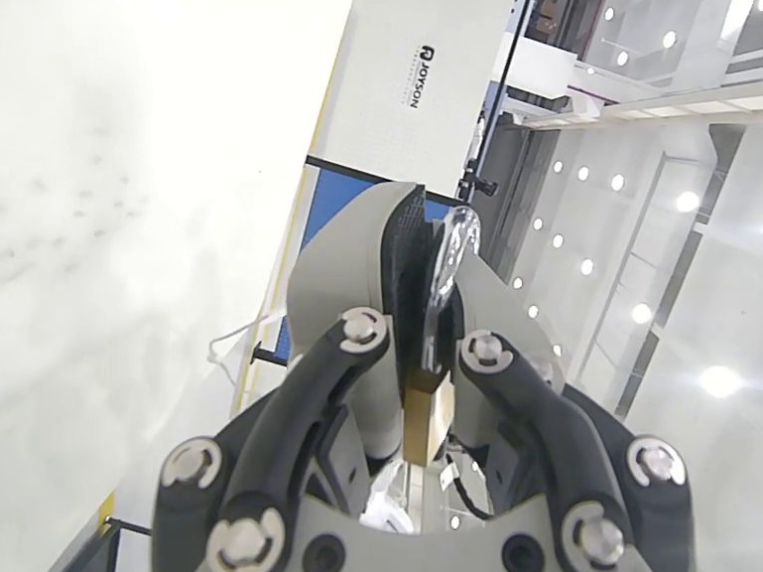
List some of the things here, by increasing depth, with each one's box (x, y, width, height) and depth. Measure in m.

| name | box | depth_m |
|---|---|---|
| blue partition panel | [273, 169, 177, 190] | 3.372 |
| ceiling light | [699, 365, 44, 34] | 5.544 |

